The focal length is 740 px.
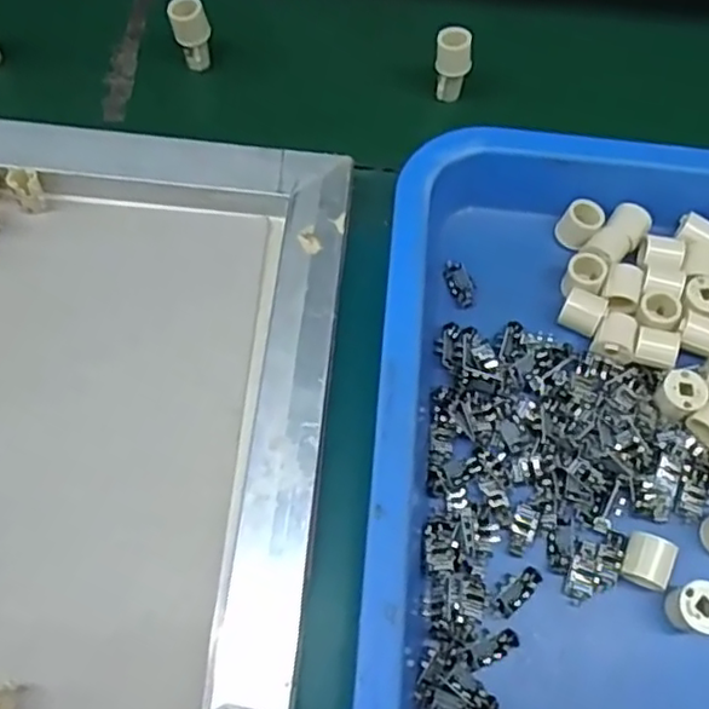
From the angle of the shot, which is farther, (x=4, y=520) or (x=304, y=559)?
(x=4, y=520)

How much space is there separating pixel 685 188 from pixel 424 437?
193mm

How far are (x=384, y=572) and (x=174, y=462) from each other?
0.530ft

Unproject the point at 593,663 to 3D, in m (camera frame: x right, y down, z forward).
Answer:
(0.098, 0.127, 0.306)

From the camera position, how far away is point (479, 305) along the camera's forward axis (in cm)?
37.1

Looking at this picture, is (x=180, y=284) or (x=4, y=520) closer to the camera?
(x=4, y=520)

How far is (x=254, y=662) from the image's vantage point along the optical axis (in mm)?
289

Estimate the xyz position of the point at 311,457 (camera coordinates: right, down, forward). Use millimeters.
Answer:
(-18, 44, 320)

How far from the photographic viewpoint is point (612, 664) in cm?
30.7

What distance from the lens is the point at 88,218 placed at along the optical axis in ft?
1.261

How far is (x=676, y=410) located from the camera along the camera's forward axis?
342 mm

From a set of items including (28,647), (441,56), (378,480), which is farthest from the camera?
(441,56)

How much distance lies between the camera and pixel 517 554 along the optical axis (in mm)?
321

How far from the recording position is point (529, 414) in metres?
0.338

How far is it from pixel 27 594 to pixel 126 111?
265 mm

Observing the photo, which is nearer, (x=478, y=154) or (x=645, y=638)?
(x=645, y=638)

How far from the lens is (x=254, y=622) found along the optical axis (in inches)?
11.57

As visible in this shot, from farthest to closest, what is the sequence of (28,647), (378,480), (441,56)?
(441,56) > (28,647) > (378,480)

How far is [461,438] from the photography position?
0.340 meters

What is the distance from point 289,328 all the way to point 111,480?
131 millimetres

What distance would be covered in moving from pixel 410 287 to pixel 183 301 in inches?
5.24

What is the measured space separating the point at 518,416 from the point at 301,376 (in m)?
0.100

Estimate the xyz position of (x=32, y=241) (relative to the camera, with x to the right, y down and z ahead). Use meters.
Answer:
(-0.167, -0.059, 0.383)
